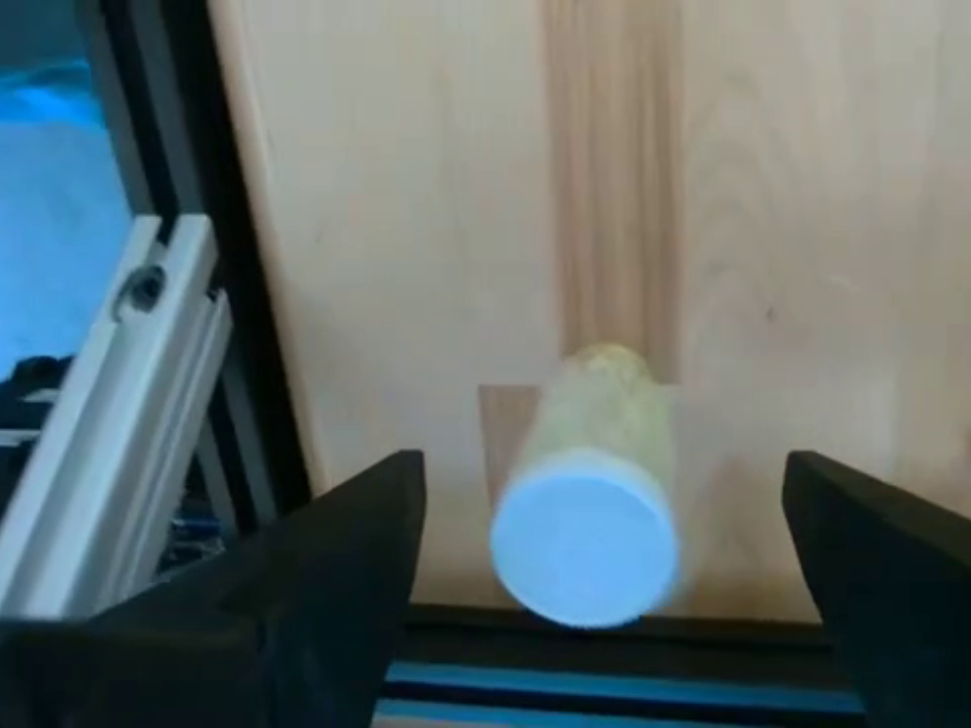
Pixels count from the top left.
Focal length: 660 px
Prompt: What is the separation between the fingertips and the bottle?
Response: 2.3 centimetres

